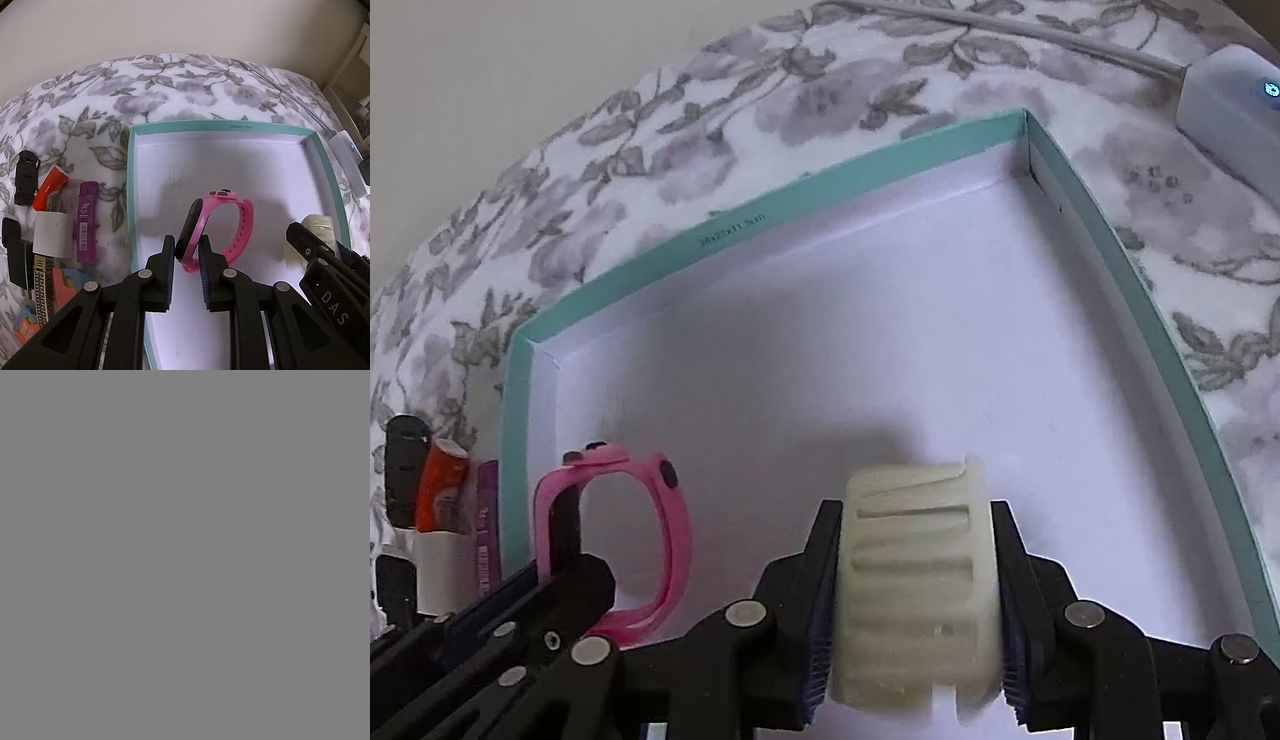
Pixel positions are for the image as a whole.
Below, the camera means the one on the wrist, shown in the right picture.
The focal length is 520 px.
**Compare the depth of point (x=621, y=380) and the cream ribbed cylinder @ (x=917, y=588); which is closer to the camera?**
The cream ribbed cylinder @ (x=917, y=588)

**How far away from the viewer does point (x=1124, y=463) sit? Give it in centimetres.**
12.8cm

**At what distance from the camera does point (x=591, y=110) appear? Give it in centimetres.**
33.7cm

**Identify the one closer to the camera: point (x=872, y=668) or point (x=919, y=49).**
Point (x=872, y=668)

